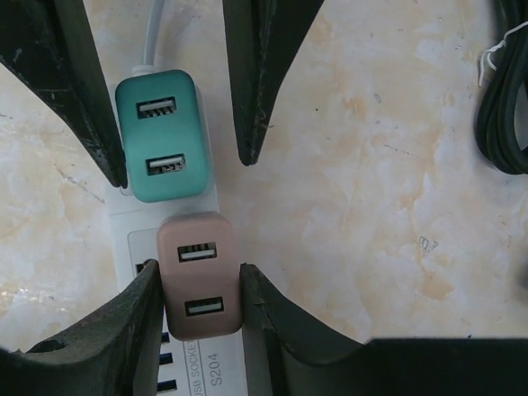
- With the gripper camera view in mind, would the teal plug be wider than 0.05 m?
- No.
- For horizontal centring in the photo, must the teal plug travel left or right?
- Right.
